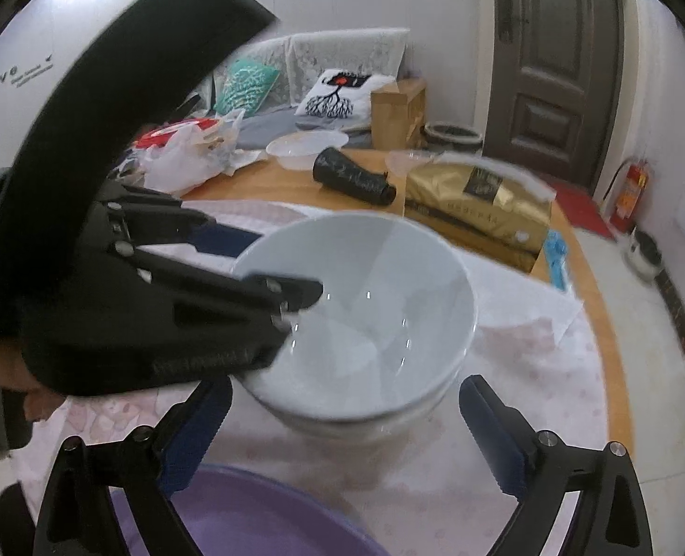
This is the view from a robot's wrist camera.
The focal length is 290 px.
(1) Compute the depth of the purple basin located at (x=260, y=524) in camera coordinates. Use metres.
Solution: 0.111 metres
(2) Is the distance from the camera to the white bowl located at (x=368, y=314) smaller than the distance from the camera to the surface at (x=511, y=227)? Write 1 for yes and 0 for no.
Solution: 1
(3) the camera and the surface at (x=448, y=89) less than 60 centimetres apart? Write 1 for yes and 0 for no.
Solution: 0
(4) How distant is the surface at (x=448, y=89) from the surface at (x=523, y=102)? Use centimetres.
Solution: 52.8 centimetres
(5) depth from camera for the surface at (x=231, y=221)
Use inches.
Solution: 13.7 inches
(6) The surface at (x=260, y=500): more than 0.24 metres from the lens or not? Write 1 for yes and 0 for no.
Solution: 0
